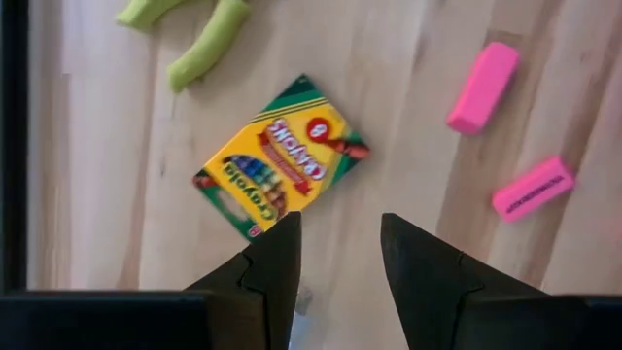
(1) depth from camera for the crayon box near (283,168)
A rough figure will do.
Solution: 22 cm
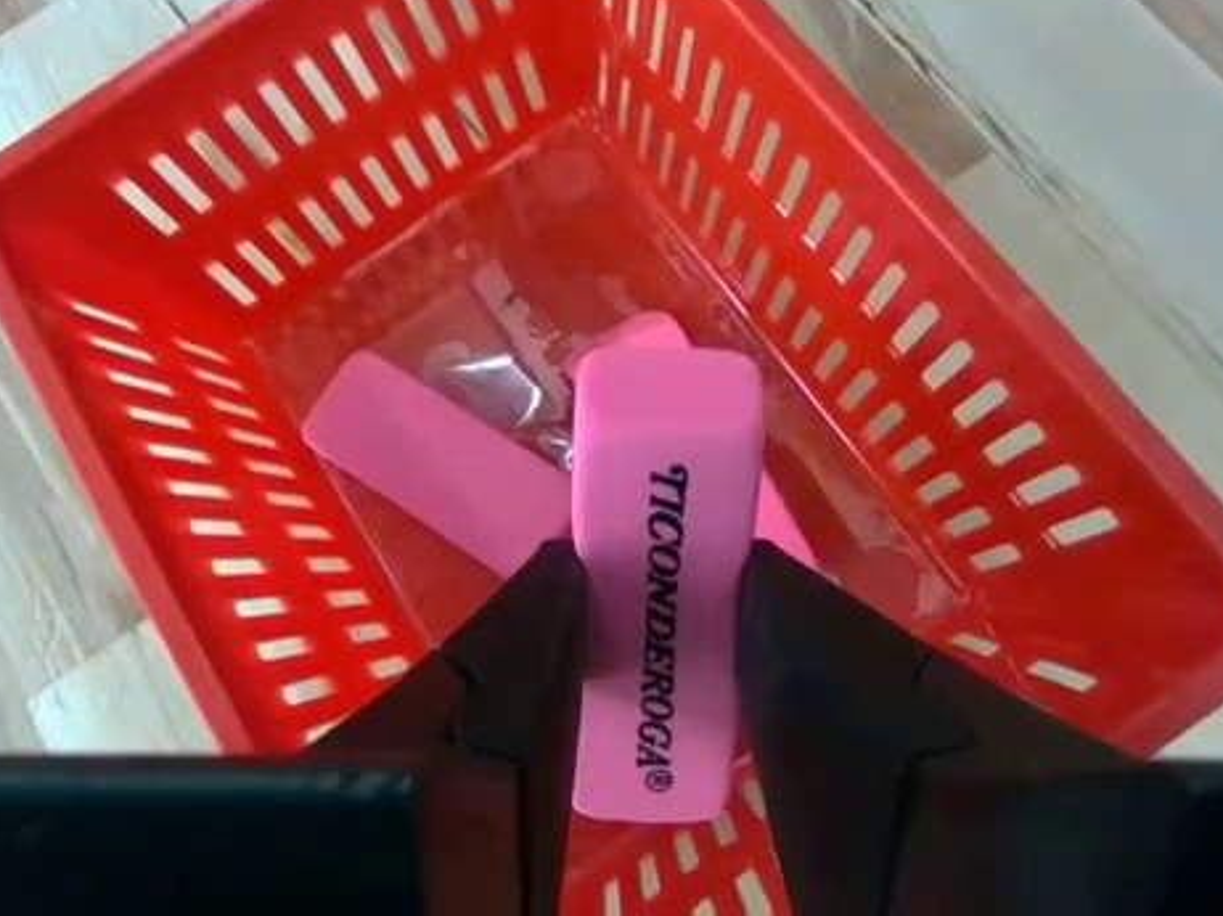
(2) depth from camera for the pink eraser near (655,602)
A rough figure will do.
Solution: 9 cm
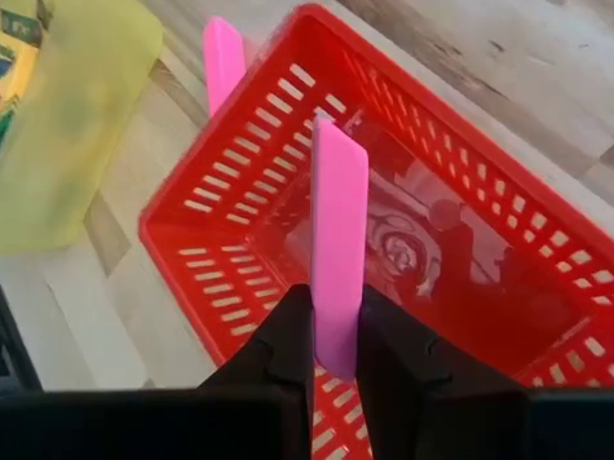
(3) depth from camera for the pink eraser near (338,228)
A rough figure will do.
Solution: 9 cm
